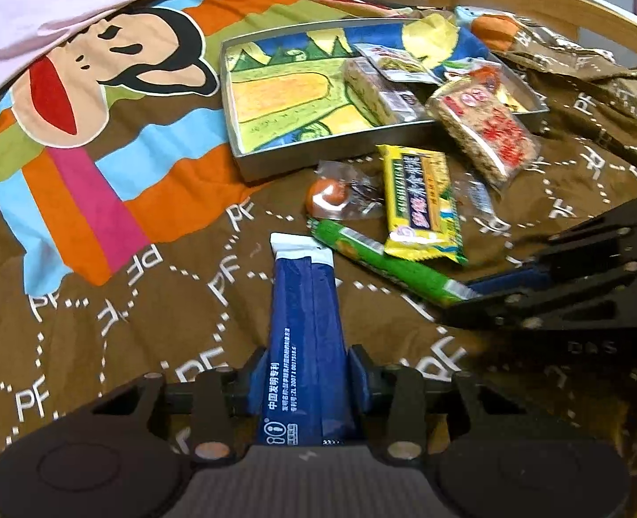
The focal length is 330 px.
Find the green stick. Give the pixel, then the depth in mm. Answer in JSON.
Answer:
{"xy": [390, 265], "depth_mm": 203}

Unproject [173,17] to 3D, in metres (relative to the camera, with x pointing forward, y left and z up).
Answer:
(0.372, 0.221, 0.383)

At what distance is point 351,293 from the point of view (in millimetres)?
201

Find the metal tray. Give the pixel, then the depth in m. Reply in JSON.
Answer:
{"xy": [306, 159], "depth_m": 0.287}

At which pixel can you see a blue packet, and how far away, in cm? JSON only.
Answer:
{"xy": [306, 305], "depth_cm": 17.4}

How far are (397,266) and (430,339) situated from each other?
2.29 inches

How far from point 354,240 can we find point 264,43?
0.360 m

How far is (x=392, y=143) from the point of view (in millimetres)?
290

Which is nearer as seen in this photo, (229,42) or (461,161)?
(461,161)

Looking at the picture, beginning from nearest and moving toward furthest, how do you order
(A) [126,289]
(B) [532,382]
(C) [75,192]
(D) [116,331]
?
1. (B) [532,382]
2. (D) [116,331]
3. (A) [126,289]
4. (C) [75,192]

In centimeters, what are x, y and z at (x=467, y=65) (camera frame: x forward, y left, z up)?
(34.3, -19.5, 25.5)

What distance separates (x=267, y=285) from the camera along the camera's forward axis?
8.05 inches

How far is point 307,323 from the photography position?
162 mm

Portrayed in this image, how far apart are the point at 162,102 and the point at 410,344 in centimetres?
35.5

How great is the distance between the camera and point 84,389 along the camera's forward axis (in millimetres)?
143

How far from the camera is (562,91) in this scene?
0.295 m

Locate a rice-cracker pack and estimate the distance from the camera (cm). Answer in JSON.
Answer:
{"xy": [488, 132], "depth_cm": 24.7}

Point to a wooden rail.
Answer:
(527,0)

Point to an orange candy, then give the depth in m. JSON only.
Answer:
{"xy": [329, 192], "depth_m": 0.248}

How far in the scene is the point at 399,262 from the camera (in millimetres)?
202

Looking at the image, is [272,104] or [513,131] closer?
[513,131]

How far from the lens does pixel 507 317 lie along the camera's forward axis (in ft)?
0.448

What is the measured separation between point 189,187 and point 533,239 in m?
0.290
